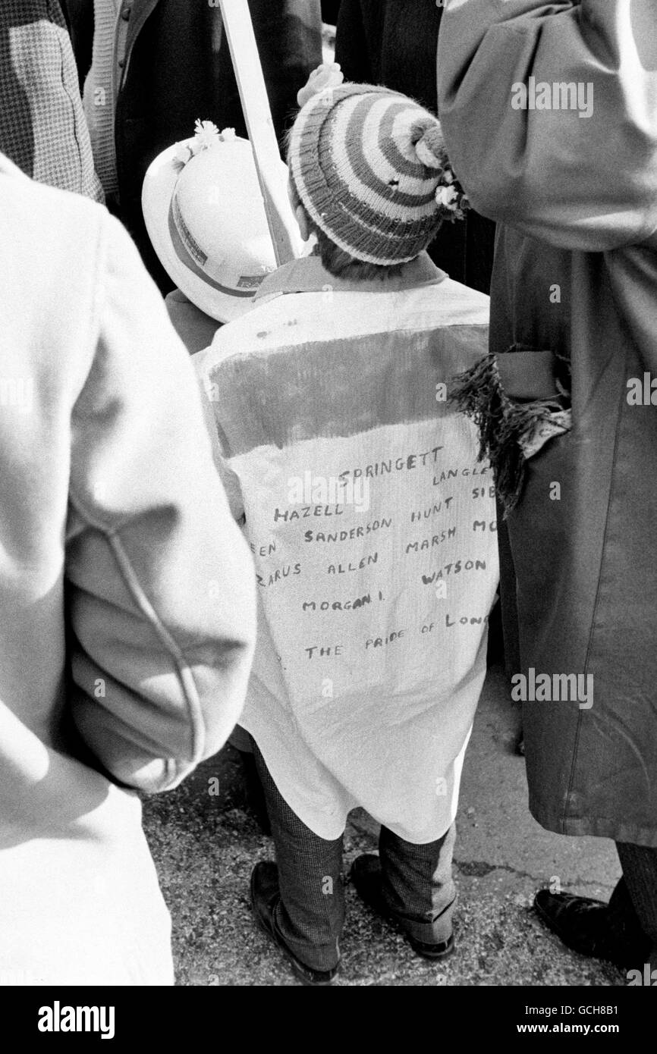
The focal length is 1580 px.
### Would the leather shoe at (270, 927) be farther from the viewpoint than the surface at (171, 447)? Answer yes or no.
yes

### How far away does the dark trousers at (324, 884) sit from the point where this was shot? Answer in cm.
Roughly 243 centimetres.

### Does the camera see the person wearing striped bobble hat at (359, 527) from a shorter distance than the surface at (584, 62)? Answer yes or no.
no

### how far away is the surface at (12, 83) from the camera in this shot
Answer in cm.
Looks like 270 centimetres.

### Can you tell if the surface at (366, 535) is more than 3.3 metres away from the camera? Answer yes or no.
no

